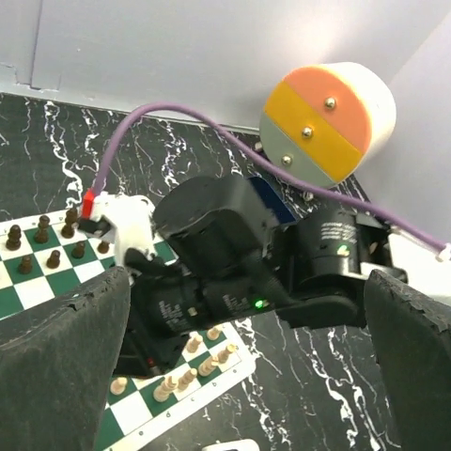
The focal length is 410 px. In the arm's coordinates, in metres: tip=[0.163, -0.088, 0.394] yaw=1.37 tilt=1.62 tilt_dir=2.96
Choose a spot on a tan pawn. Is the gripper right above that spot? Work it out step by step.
Tan pawn: pixel (166, 387)
Where the gripper would land: below the picture
Error right in the picture ≈ 0.090 m
Error up in the picture ≈ 0.104 m
Picture right, in the arm's axes = (cos(yaw), sin(yaw)) = (cos(1.37), sin(1.37)) = (0.199, 0.980)
Picture up, in the arm's axes = (-sin(yaw), cos(yaw)) = (-0.980, 0.199)
Move = error right × picture right + error up × picture up = 0.090 × (0.199, 0.980) + 0.104 × (-0.980, 0.199) = (-0.084, 0.109) m
Target = tip + move = (0.163, -0.088) + (-0.084, 0.109) = (0.079, 0.021) m
Length of the move = √((-0.084)² + 0.109²) = 0.138 m
Lined up (within 0.02 m)? 0.138 ≥ 0.02, so no
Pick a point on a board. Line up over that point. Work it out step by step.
Board: pixel (138, 417)
Where the gripper would land: below the picture
Error right in the picture ≈ 0.066 m
Error up in the picture ≈ 0.068 m
Picture right, in the arm's axes = (cos(yaw), sin(yaw)) = (cos(1.37), sin(1.37)) = (0.199, 0.980)
Picture up, in the arm's axes = (-sin(yaw), cos(yaw)) = (-0.980, 0.199)
Move = error right × picture right + error up × picture up = 0.066 × (0.199, 0.980) + 0.068 × (-0.980, 0.199) = (-0.054, 0.078) m
Target = tip + move = (0.163, -0.088) + (-0.054, 0.078) = (0.109, -0.010) m
Length of the move = √((-0.054)² + 0.078²) = 0.095 m
Lined up already (within 0.02 m)? 0.095 ≥ 0.02, so no
